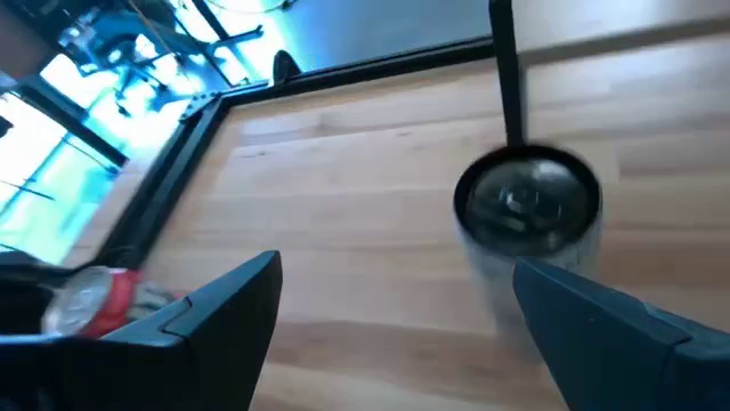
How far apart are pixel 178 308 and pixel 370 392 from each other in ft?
0.79

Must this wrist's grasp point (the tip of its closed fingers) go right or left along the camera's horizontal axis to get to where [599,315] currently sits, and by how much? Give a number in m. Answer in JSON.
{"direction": "right", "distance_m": 0.035}

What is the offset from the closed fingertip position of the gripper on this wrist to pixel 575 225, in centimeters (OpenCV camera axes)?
(6.4, -1.1, 2.6)

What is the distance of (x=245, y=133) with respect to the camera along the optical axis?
1.774 feet

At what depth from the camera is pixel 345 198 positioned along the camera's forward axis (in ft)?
1.30

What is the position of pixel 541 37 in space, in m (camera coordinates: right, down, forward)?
(0.094, -0.093, 0.204)

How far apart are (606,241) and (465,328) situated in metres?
0.12

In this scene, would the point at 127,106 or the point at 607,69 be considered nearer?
the point at 607,69

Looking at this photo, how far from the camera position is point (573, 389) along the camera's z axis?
8.2cm

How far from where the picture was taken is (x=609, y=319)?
0.07 m

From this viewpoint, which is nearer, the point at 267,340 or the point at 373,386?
the point at 267,340

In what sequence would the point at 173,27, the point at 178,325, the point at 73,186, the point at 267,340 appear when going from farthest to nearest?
the point at 173,27, the point at 73,186, the point at 267,340, the point at 178,325

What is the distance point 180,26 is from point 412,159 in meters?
3.44

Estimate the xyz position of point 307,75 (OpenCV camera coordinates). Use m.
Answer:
(-0.092, -0.185, 0.533)

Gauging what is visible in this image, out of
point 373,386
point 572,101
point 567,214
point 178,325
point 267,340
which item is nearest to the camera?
point 178,325

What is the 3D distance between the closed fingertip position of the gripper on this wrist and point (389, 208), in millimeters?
257

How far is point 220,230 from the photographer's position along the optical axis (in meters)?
0.44

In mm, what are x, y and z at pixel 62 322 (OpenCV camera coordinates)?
(-219, 83, 260)

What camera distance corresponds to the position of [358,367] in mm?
290

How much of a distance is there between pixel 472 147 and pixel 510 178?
225mm

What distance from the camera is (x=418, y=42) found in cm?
204.0

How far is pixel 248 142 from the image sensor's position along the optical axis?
0.53 meters

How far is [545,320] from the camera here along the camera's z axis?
0.09m

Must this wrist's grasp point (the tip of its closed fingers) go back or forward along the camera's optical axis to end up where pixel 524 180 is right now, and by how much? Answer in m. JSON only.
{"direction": "forward", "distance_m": 0.041}

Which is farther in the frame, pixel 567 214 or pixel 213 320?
pixel 567 214

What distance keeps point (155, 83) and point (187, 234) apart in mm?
3065

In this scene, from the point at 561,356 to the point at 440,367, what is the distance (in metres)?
0.20
